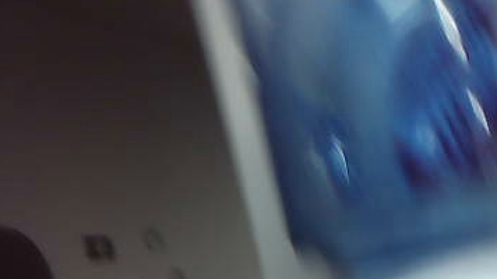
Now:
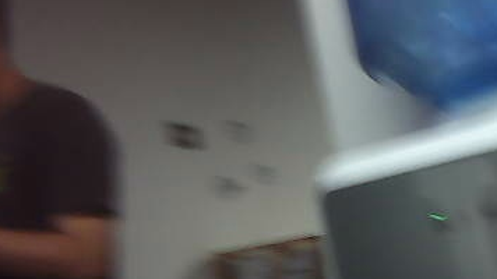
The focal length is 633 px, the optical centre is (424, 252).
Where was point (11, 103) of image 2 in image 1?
out of view
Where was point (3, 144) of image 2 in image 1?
out of view
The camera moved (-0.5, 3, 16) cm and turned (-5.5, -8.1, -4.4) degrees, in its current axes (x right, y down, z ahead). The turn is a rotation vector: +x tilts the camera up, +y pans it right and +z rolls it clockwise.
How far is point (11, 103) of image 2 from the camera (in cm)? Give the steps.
In image 1: out of view, so can't triangulate
Depth: about 110.5 cm
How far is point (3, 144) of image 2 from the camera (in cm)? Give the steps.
In image 1: out of view, so can't triangulate
Depth: about 107.2 cm
